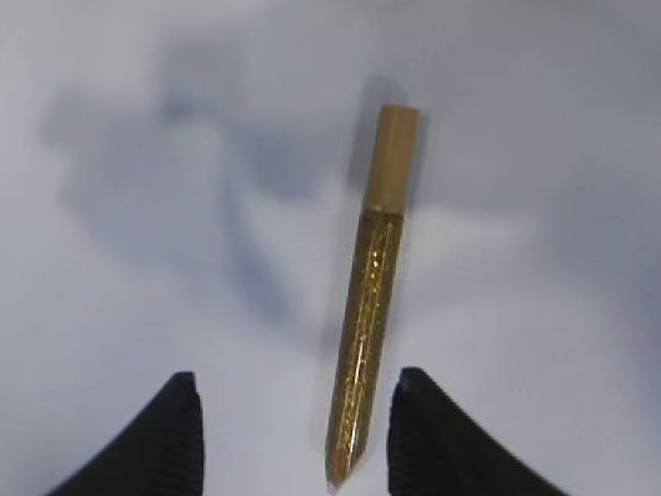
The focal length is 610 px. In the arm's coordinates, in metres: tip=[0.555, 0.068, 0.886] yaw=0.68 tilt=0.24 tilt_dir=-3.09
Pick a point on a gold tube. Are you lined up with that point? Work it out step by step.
Gold tube: pixel (376, 238)
Spot straight below the gripper: (340, 257)
Gap right in the picture ≈ 0.012 m
Gap up in the picture ≈ 0.011 m
Picture right, in the arm's axes = (cos(yaw), sin(yaw)) = (cos(0.68), sin(0.68)) = (0.778, 0.629)
Picture up, in the arm's axes = (-sin(yaw), cos(yaw)) = (-0.629, 0.778)
Move = gap right × picture right + gap up × picture up = 0.012 × (0.778, 0.629) + 0.011 × (-0.629, 0.778) = (0.002, 0.016) m
Goal = tip + move = (0.555, 0.068) + (0.002, 0.016) = (0.557, 0.084) m
Distance to move = √(0.002² + 0.016²) = 0.016 m
Lined up (within 0.02 m)? 0.016 < 0.02, so yes
